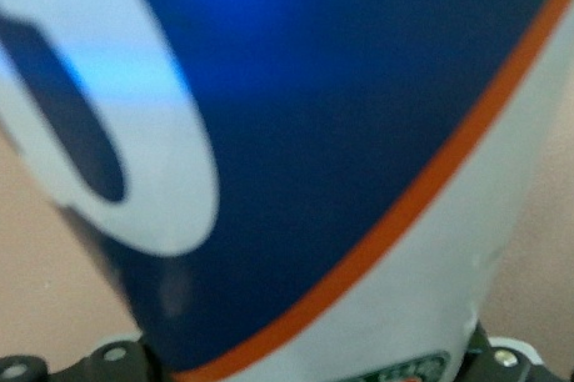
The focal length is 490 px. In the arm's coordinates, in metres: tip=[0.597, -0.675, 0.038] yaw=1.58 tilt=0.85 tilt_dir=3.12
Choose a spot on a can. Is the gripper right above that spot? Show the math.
Can: at (328, 83)
Going straight down, the gripper lands at: (327, 360)
Error right in the picture ≈ 0.005 m
Error up in the picture ≈ -0.016 m (as if seen from straight overhead; perspective puts the point's pixel above the landing spot)
Picture right, in the arm's axes = (cos(yaw), sin(yaw)) = (cos(1.58), sin(1.58)) = (-0.009, 1.000)
Picture up, in the arm's axes = (-sin(yaw), cos(yaw)) = (-1.000, -0.009)
Move = error right × picture right + error up × picture up = 0.005 × (-0.009, 1.000) + (-0.016) × (-1.000, -0.009) = (0.016, 0.005) m
New position = tip + move = (0.597, -0.675) + (0.016, 0.005) = (0.613, -0.670) m
Length of the move = √(0.016² + 0.005²) = 0.017 m
Lined up (within 0.02 m)? 0.017 < 0.02, so yes
